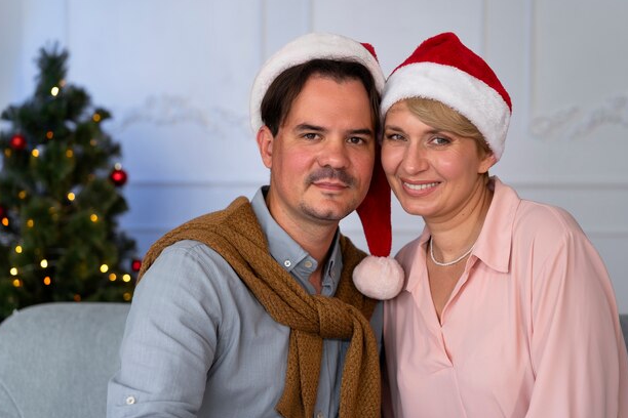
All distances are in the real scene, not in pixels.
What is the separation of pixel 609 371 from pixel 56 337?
1.35 meters

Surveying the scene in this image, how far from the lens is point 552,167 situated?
3.69 meters

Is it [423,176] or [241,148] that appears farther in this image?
[241,148]

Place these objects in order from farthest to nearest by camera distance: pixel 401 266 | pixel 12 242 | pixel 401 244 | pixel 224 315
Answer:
1. pixel 401 244
2. pixel 12 242
3. pixel 401 266
4. pixel 224 315

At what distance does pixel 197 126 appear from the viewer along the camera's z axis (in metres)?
3.97

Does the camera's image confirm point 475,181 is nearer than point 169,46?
Yes

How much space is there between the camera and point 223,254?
1.84 meters

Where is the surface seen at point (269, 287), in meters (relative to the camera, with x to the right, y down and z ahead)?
(-0.10, 0.17, 1.87)

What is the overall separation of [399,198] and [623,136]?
2045 mm

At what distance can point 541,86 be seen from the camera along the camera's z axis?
3688 millimetres

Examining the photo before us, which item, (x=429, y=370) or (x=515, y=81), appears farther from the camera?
(x=515, y=81)

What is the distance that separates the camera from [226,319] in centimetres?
180

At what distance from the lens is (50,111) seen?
125 inches

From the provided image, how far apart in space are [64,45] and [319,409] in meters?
2.76

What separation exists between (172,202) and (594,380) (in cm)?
273

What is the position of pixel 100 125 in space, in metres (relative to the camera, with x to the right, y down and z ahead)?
(-0.84, -0.33, 3.31)

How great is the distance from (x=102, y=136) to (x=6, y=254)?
57 centimetres

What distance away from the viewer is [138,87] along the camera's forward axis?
4006 millimetres

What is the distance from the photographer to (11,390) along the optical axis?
2.10 m

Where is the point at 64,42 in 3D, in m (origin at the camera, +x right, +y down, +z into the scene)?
(-1.21, -0.80, 4.05)

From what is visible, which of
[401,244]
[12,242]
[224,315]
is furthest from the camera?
[401,244]

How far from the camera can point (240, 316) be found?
183 centimetres

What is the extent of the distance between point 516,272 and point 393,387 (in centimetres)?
48
